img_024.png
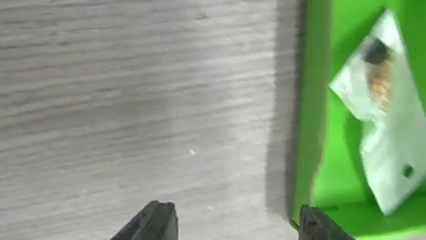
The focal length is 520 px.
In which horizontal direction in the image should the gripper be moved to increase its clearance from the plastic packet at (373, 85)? left
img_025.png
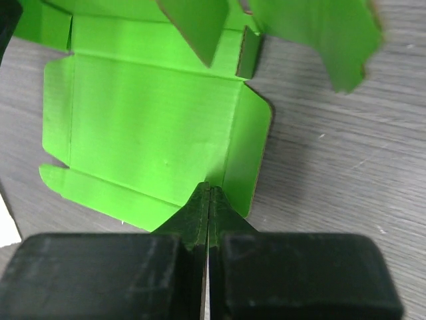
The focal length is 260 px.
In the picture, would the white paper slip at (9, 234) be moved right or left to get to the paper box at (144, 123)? right
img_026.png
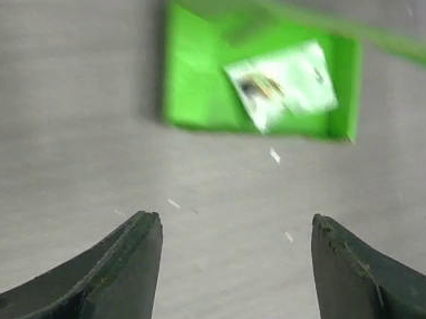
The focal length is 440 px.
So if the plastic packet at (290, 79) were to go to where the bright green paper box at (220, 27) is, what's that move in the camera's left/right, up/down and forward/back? left: 47mm / up: 28mm / back: 25mm
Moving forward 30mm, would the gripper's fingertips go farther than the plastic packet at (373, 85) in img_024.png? no
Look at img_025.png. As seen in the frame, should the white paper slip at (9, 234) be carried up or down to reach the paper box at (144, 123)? up
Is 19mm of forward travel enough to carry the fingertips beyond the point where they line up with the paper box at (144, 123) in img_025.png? no
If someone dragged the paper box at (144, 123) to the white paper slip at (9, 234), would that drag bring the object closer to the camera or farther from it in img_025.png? farther
